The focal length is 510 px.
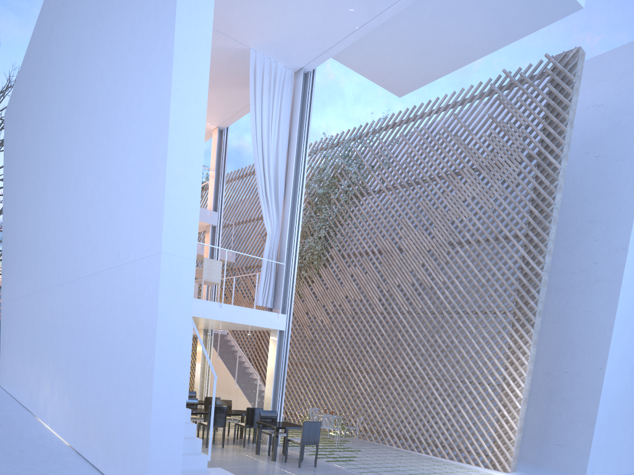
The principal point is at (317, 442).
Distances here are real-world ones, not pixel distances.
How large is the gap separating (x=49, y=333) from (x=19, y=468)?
2.19 metres

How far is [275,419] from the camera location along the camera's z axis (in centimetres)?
507

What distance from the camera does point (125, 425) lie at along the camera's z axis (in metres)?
3.12

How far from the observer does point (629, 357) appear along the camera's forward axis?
585cm

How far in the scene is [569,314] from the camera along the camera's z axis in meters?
5.88

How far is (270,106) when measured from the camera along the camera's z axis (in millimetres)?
4914

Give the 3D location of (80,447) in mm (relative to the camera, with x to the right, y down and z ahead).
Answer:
(-1876, 43, 4047)

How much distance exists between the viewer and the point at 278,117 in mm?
5034

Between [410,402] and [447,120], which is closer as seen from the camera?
[447,120]

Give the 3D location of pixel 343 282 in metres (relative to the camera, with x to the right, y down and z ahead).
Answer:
(0.37, -2.21, 7.05)

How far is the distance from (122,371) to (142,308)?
1.59ft

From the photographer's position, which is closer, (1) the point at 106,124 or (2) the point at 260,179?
(1) the point at 106,124

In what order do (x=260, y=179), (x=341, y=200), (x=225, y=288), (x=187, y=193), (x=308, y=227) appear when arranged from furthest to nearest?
(x=225, y=288) > (x=308, y=227) > (x=341, y=200) > (x=260, y=179) > (x=187, y=193)

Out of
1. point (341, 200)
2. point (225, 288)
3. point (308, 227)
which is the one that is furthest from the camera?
point (225, 288)

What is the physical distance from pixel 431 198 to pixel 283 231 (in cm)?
205

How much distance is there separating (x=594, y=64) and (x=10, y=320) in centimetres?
821

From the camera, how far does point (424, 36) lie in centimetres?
463

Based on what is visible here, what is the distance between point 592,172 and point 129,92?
5029mm

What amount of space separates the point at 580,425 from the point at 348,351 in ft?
10.0

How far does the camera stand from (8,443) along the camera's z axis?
13.9 feet

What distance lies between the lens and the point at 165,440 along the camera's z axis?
282 cm

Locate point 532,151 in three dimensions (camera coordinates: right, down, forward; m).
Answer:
(2.17, -2.93, 5.13)

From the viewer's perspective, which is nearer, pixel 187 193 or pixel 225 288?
pixel 187 193
